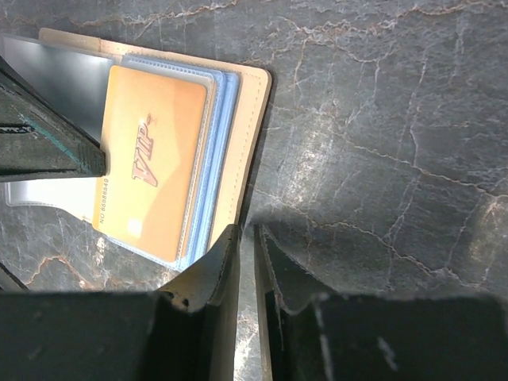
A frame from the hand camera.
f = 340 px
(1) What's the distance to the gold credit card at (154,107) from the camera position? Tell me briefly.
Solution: Looks like 15.8 centimetres.
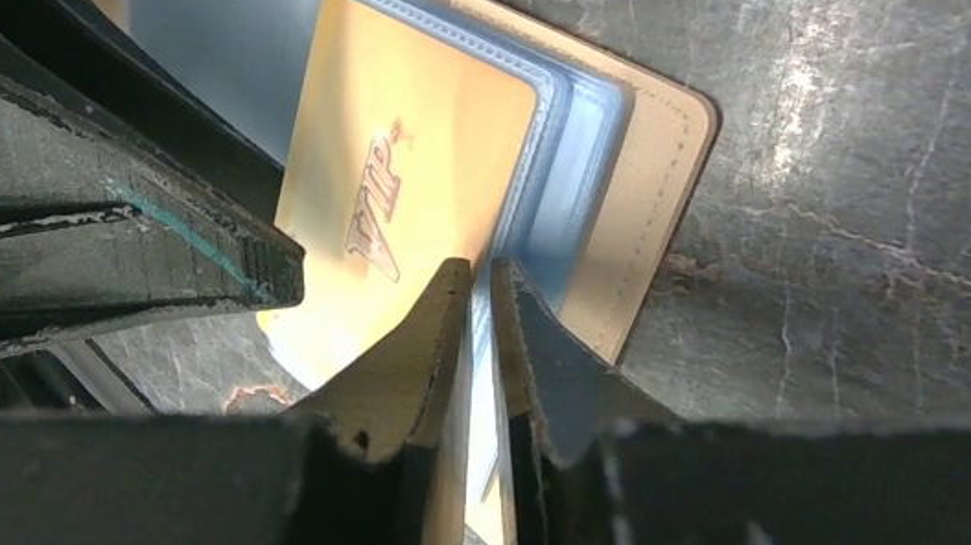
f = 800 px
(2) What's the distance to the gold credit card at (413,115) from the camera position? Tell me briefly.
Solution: Looks like 15.6 centimetres.
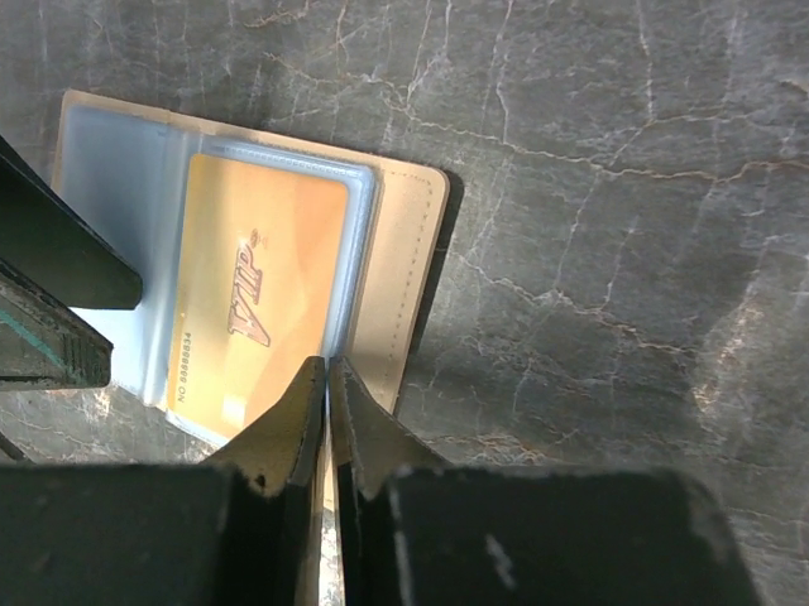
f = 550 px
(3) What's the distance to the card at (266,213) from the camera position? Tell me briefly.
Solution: Looks like 15.9 centimetres.
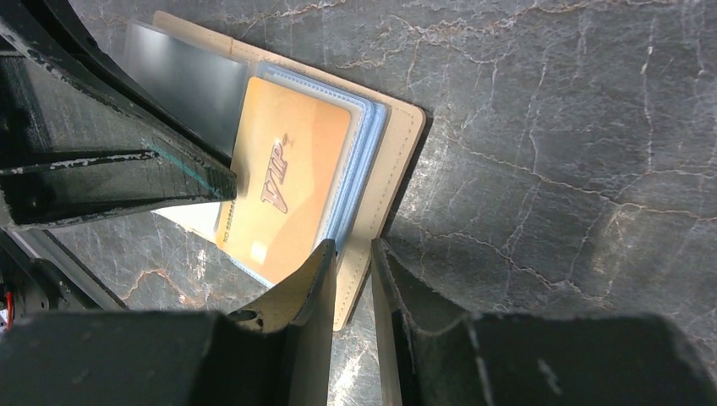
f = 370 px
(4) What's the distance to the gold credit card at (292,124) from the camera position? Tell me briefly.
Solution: Looks like 15.4 centimetres.
